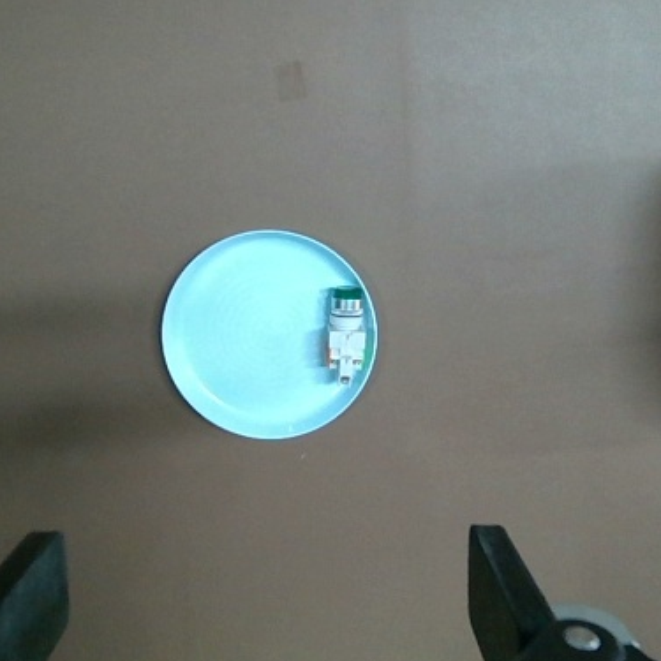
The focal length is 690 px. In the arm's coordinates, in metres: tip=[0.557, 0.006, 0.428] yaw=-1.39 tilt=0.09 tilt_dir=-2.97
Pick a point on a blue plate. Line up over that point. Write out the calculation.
Blue plate: pixel (244, 335)
Where the gripper would land: (302, 268)
Error right in the image ≈ -0.052 m
Error up in the image ≈ -0.059 m
Image right, in the arm's axes = (cos(yaw), sin(yaw)) = (cos(-1.39), sin(-1.39)) = (0.180, -0.984)
Image up, in the arm's axes = (-sin(yaw), cos(yaw)) = (0.984, 0.180)
Move = error right × image right + error up × image up = -0.052 × (0.180, -0.984) + (-0.059) × (0.984, 0.180) = (-0.067, 0.041) m
Goal = tip + move = (0.557, 0.006) + (-0.067, 0.041) = (0.490, 0.047) m
Length of the move = √((-0.067)² + 0.041²) = 0.079 m
Lined up already (within 0.02 m)? 0.079 ≥ 0.02, so no
